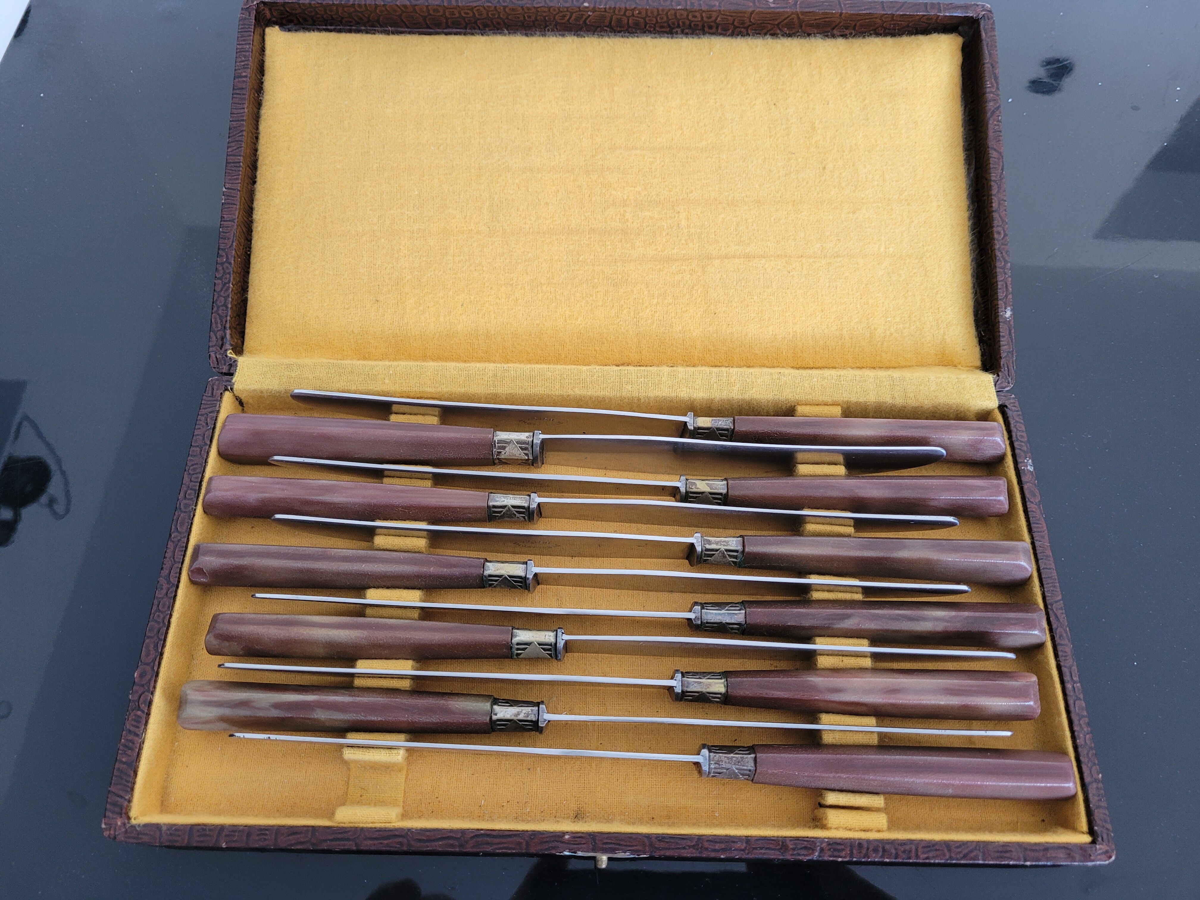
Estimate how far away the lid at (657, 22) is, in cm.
32.4
